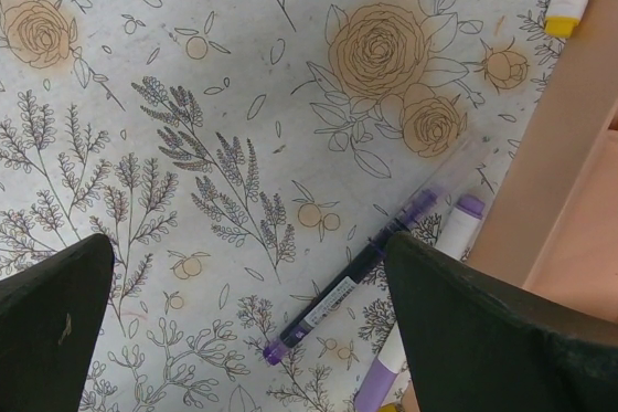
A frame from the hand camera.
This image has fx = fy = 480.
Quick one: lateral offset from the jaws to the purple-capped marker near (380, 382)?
It comes to 6.5 cm to the right.
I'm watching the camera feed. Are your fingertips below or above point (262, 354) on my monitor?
In the shot, the fingertips are above point (262, 354).
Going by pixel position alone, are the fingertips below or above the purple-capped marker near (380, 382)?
The fingertips appear above the purple-capped marker near (380, 382) in the photo.
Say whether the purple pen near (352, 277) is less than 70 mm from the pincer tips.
no
